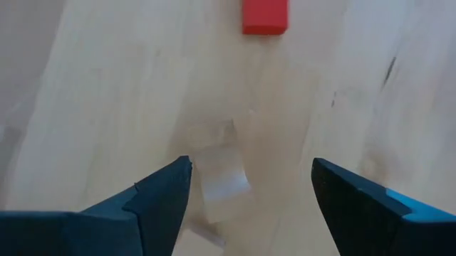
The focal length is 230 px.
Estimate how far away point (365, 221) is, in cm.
6.9
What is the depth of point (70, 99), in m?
0.157
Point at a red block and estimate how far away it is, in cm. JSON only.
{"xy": [265, 13], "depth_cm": 16.1}
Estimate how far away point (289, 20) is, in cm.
17.4
